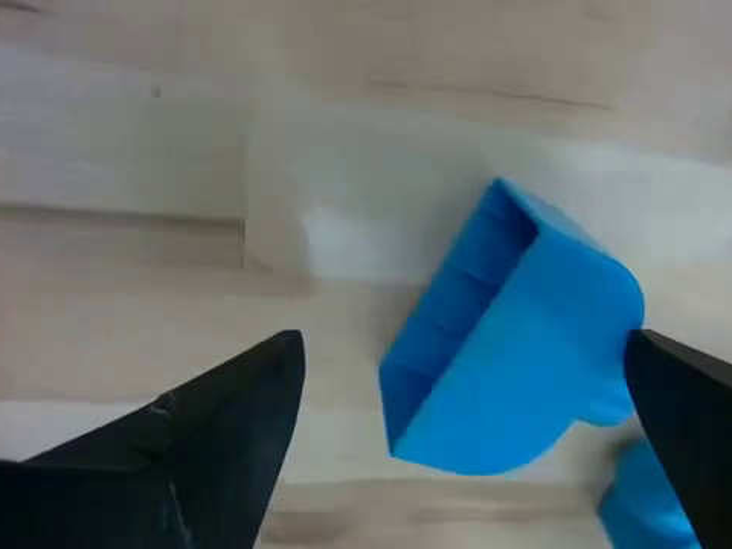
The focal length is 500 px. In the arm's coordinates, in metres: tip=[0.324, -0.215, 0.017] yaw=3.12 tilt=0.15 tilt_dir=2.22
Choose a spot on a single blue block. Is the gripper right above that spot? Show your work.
Single blue block: pixel (516, 330)
Spot straight below the gripper: (477, 355)
Gap right in the image ≈ 0.007 m
Gap up in the image ≈ 0.008 m
Image right, in the arm's axes = (cos(yaw), sin(yaw)) = (cos(3.12), sin(3.12)) = (-1.000, 0.022)
Image up, in the arm's axes = (-sin(yaw), cos(yaw)) = (-0.022, -1.000)
Move = gap right × image right + gap up × image up = 0.007 × (-1.000, 0.022) + 0.008 × (-0.022, -1.000) = (-0.007, -0.008) m
New position = tip + move = (0.324, -0.215) + (-0.007, -0.008) = (0.317, -0.223) m
Distance to move = √((-0.007)² + (-0.008)²) = 0.011 m
Lined up (within 0.02 m)? 0.011 < 0.02, so yes
